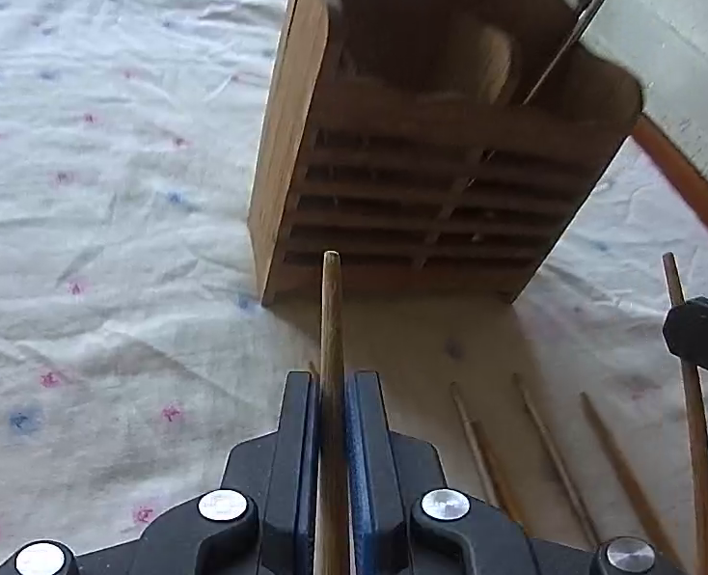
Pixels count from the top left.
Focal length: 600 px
Can you tell how far the wooden holder seen at (421, 178) is from the camera? (in metres) No need to be exact. -> 0.23
Depth check: which is nearer the camera, pixel (149, 3) or the chopstick seen at (331, 342)? -> chopstick seen at (331, 342)
What's the depth to pixel (665, 230)? (in metres) No need to be exact. -> 0.43
Pixel (172, 564) and pixel (290, 177): which of them is farther from the lens? -> pixel (290, 177)
Measure how far the wooden holder seen at (421, 178) and pixel (214, 393) are from each other. (in metres) No need to be exact. -> 0.12
How far from the camera would you say pixel (120, 319) is? (in metres) No need to be exact. -> 0.24
